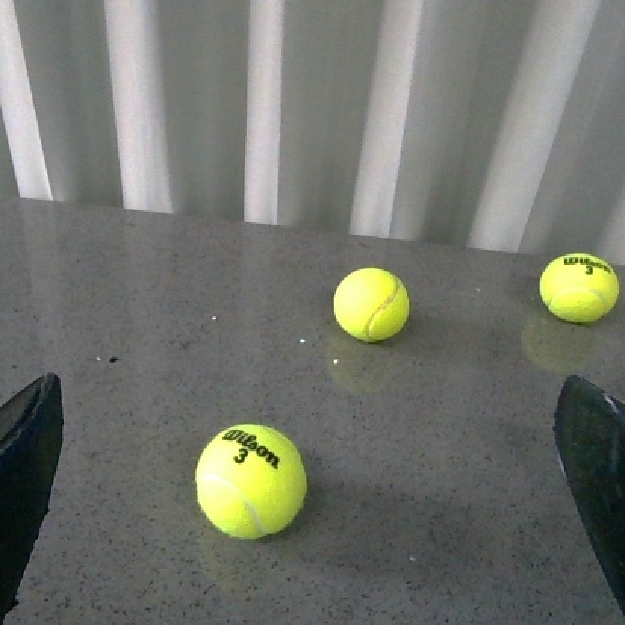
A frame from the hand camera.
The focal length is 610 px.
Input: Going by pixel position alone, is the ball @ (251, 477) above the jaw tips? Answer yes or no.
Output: no
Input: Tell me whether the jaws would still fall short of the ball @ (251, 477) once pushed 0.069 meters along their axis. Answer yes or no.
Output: yes
